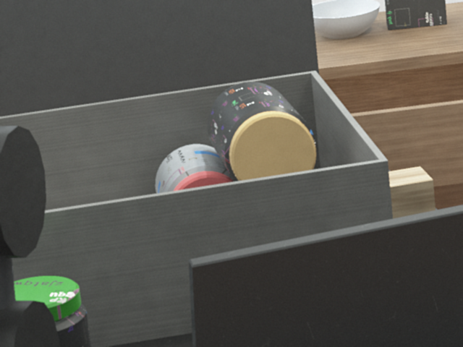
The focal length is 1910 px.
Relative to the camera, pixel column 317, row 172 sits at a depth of 152 cm.
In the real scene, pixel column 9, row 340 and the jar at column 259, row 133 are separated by 51 cm, point to point.
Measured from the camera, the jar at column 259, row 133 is 161 cm away.
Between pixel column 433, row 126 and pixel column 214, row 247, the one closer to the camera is pixel column 214, row 247.
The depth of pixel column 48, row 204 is 180 cm.
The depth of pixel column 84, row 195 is 180 cm.
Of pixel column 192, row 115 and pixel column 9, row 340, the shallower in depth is pixel column 9, row 340.
